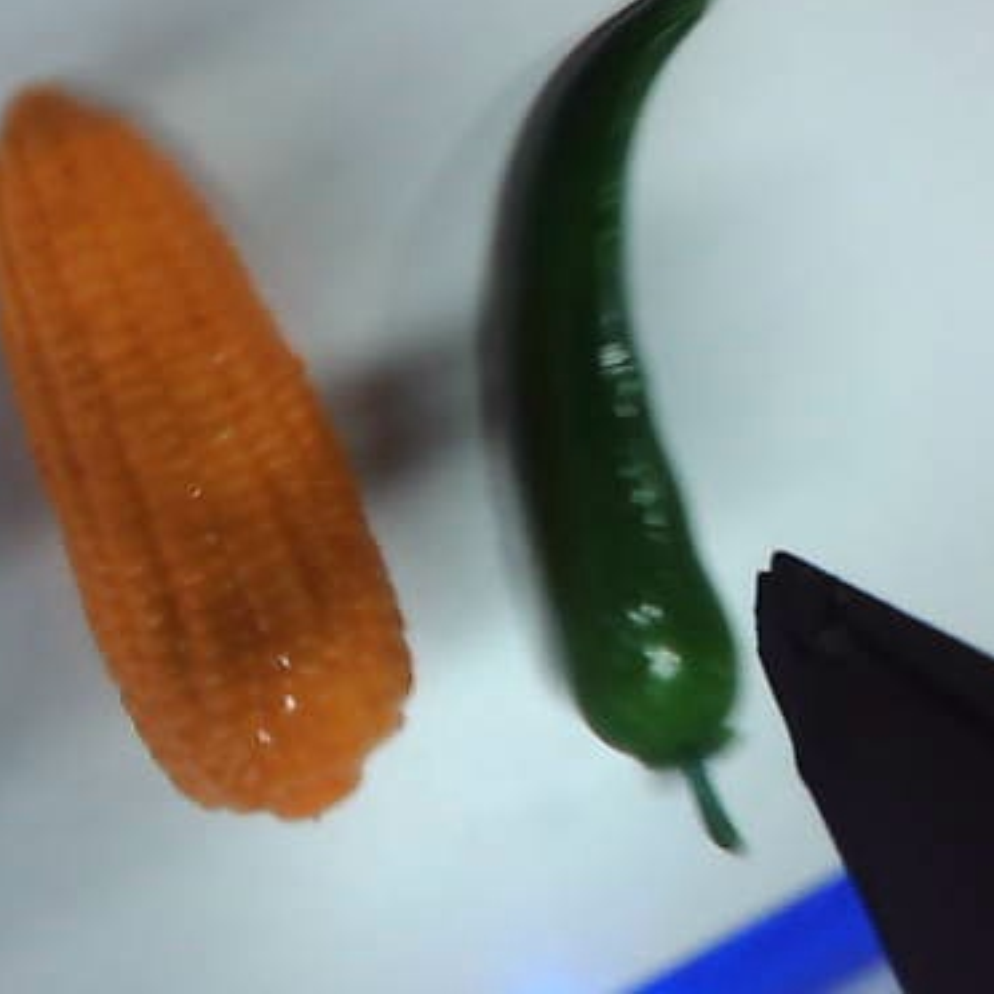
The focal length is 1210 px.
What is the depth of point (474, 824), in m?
0.248
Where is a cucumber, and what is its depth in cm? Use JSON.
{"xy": [605, 404], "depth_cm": 22.2}
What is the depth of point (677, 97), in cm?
25.2
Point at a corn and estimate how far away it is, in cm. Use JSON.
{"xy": [193, 460], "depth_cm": 18.8}
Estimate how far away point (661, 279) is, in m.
0.251
